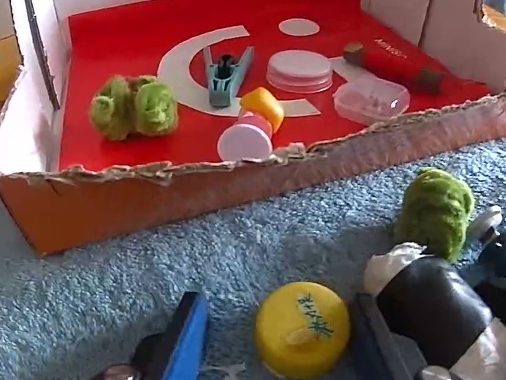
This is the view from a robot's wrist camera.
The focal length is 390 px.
Prompt: Which one is farther, camera-wise: the round yellow plastic lid located at <302, 323> or the teal clothespin located at <225, 76>?
Response: the teal clothespin

Prompt: Can you tell whether the round yellow plastic lid located at <302, 323> is broader than 1 centimetre? (yes/no)
Response: yes

Prompt: Estimate the distance that separates the teal clothespin located at <225, 76> and the round yellow plastic lid located at <302, 323>. Give it in centimetres. A rough figure will do. Don't use digits.
Response: fifteen centimetres

